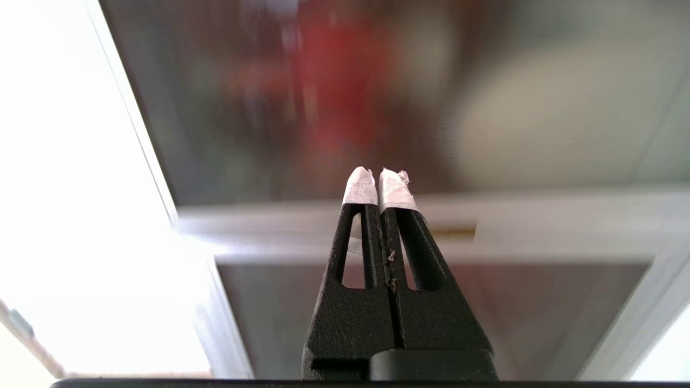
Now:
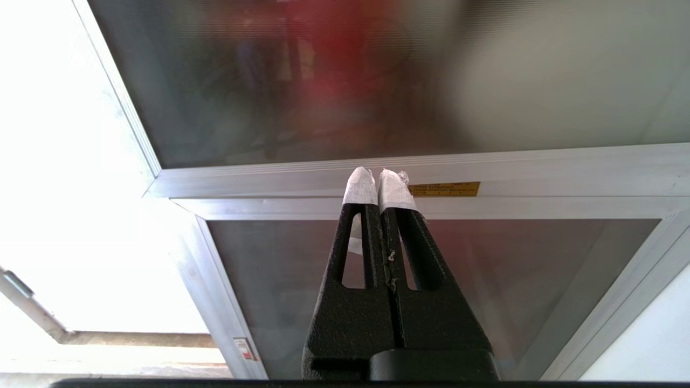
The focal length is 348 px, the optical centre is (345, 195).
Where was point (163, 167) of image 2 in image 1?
[175, 210]
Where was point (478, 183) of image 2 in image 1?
[475, 226]
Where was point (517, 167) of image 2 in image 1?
[515, 207]
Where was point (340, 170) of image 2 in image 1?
hidden
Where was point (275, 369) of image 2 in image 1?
out of view
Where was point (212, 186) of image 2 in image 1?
[222, 228]
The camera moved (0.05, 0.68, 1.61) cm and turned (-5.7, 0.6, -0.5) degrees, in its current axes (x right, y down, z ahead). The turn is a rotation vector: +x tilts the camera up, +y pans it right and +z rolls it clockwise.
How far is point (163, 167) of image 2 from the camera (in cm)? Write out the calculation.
Same point in image 1: (175, 210)
Lens distortion: small
With the camera's turn undone = (175, 210) rotated by (5.7, -0.6, 0.5) degrees = (170, 174)
Parallax in x = 170 − 163 = 7 px, too small to triangulate
Depth ≈ 38.7 cm
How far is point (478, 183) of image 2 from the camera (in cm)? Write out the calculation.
Same point in image 1: (475, 226)
Lens distortion: small
With the camera's turn undone = (475, 226) rotated by (5.7, -0.6, 0.5) degrees = (470, 192)
Parallax in y = 192 − 183 = 9 px, too small to triangulate
Depth ≈ 35.9 cm
